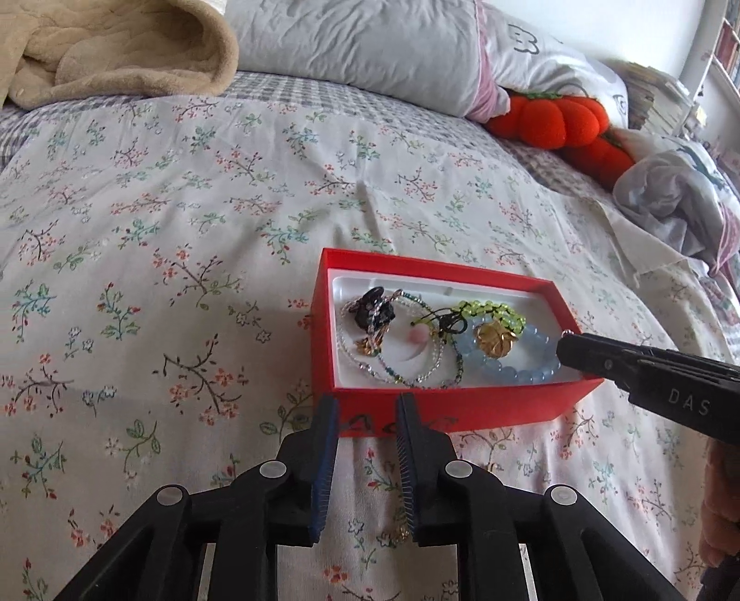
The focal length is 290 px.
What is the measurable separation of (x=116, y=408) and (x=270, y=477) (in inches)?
5.53

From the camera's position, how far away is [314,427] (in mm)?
95

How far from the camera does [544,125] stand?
2.118ft

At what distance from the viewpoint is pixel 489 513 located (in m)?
0.06

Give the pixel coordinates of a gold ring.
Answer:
(494, 344)

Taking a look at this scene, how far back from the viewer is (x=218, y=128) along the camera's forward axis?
1.175 ft

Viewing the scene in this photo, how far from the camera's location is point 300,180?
0.37 meters

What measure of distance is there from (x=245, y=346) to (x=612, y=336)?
0.37 m

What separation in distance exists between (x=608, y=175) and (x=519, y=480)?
0.81 m

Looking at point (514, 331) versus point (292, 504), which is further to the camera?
point (514, 331)

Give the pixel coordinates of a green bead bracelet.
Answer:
(490, 309)

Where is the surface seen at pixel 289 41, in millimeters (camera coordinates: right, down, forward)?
(-166, -547, 509)

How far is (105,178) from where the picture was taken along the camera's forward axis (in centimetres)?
28.1

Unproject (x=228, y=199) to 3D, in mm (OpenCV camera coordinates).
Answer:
(-145, -114, 309)

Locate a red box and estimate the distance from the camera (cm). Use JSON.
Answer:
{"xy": [463, 404], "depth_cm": 16.3}

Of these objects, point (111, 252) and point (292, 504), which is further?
point (111, 252)

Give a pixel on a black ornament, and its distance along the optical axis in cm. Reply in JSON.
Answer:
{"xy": [377, 309], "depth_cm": 18.5}

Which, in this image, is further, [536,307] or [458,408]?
[536,307]

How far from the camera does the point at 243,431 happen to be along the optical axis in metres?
0.17

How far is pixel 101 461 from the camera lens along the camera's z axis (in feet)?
0.41

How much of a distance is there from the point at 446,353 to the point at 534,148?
756 millimetres

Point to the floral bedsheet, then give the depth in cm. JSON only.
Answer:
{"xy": [185, 231], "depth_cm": 25.1}

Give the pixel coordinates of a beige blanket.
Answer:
(111, 46)
